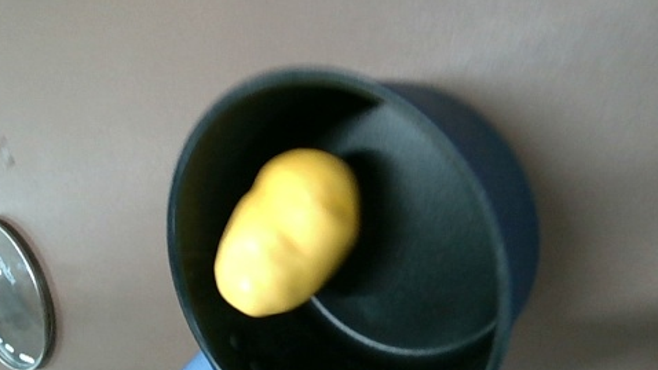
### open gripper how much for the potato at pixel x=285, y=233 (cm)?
6.1cm

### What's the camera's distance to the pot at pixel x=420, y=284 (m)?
0.283m

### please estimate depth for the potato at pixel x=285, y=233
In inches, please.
10.1in

